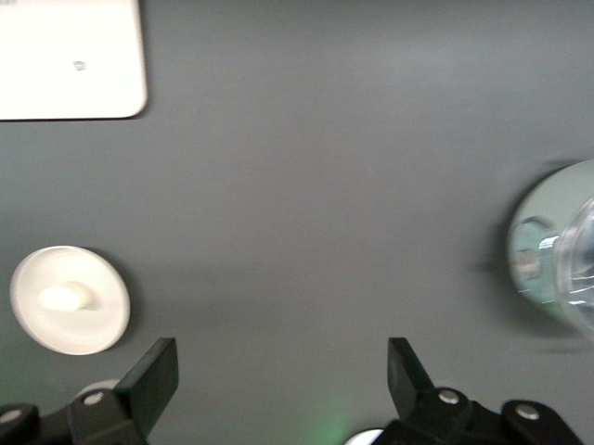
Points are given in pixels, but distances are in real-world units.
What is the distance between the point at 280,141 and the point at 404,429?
51.3 centimetres

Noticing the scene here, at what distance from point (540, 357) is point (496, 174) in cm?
33.4

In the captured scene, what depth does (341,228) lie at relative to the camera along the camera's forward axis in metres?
0.588

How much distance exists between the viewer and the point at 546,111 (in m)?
0.536

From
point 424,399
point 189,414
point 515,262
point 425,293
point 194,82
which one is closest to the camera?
point 424,399

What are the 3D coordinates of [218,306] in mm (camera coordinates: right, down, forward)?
(-141, 144, 625)

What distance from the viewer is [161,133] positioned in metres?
0.570

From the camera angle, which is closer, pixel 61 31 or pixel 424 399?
pixel 424 399

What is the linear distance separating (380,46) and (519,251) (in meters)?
0.362

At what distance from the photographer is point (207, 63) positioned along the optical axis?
54.5 cm

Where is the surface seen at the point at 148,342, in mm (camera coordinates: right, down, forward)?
(-272, 215, 645)

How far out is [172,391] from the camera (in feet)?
0.479

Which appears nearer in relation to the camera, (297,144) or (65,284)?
(297,144)

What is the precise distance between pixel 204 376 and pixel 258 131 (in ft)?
1.474

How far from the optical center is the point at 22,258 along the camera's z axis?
2.047 feet

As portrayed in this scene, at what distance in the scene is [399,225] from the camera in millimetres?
582

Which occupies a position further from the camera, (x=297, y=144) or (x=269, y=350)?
(x=269, y=350)

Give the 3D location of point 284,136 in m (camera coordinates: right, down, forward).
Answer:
(-0.023, -0.137, 0.562)

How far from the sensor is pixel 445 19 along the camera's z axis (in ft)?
1.697

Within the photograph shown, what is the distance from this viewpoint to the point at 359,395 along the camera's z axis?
2.125 feet

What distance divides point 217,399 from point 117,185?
16.64 inches

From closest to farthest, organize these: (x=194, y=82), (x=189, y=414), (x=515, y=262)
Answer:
(x=515, y=262), (x=194, y=82), (x=189, y=414)

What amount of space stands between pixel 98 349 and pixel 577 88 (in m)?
0.877
